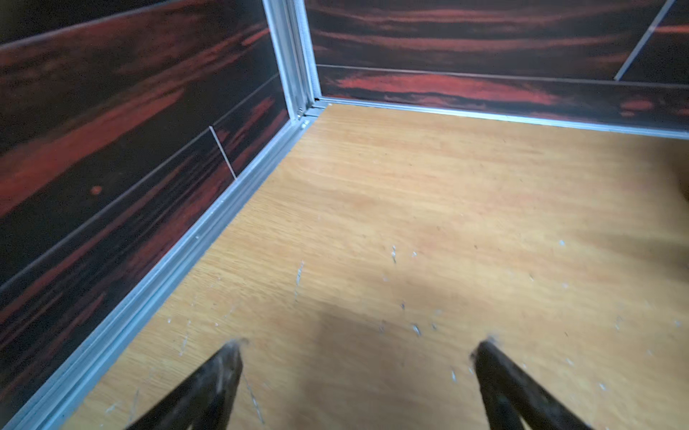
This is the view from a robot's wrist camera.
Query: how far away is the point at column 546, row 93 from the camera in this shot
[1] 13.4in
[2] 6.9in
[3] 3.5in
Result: 1
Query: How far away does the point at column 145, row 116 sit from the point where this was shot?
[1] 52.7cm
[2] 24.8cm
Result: 2
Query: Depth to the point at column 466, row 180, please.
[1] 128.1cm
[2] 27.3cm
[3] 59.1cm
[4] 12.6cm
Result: 2
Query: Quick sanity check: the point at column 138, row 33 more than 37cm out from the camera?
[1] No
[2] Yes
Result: 1
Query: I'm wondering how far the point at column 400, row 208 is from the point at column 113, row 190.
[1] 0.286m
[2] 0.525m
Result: 1
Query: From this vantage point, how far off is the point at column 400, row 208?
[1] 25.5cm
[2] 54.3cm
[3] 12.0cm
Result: 1
